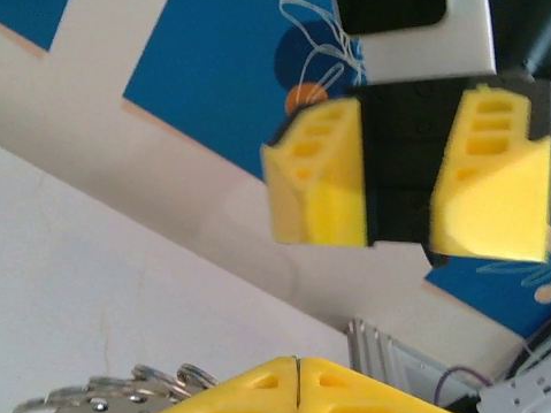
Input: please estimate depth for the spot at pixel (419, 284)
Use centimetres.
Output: About 73.8 cm.
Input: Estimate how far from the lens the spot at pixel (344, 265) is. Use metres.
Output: Close to 0.732 m.
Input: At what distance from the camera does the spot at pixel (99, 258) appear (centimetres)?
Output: It's roughly 55.0 cm from the lens.
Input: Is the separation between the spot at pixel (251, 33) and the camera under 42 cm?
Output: no
